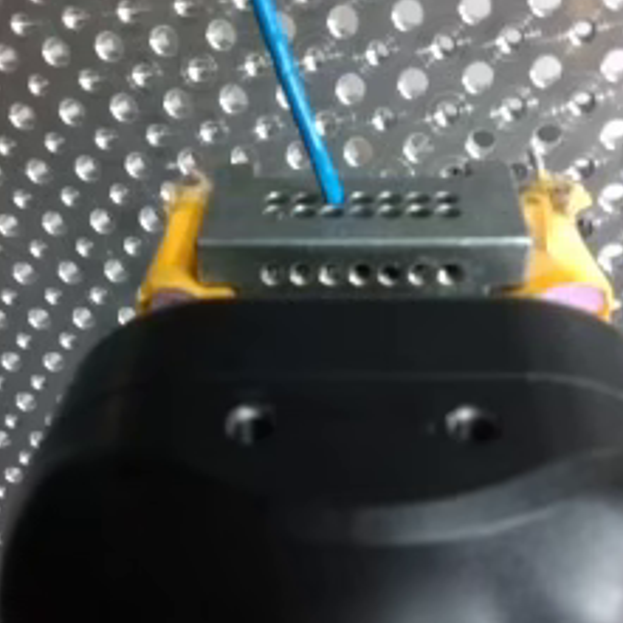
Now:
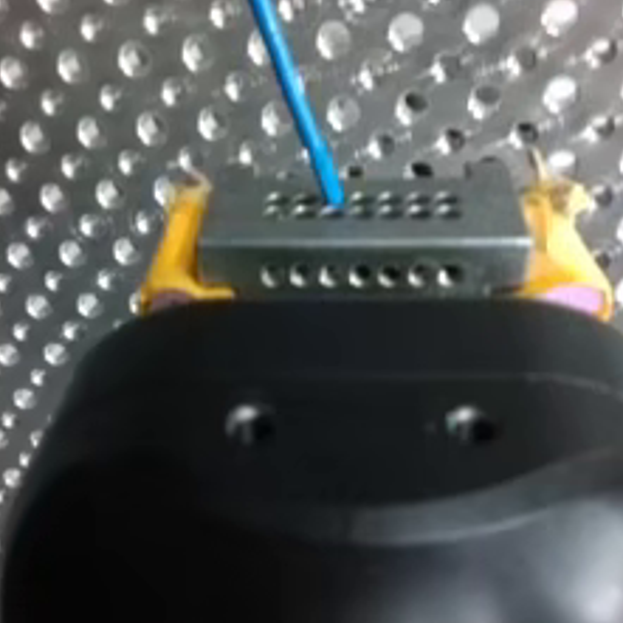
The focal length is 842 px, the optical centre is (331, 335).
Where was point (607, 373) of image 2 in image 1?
on the gripper
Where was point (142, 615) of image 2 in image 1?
on the gripper
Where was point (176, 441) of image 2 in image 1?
on the gripper
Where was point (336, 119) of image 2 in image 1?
hidden
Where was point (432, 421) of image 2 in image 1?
on the gripper
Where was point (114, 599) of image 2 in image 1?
on the gripper
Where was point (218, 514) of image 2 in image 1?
on the gripper
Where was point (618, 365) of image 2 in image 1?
on the gripper
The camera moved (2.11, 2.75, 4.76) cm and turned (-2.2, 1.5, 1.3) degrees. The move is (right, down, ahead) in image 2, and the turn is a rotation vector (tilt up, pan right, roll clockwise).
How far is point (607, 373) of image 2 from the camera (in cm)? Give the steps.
In image 1: it moves with the camera, so can't triangulate
Depth by eye ≈ 8.6 cm
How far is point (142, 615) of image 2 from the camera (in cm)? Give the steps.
In image 1: it moves with the camera, so can't triangulate
Depth by eye ≈ 7.2 cm
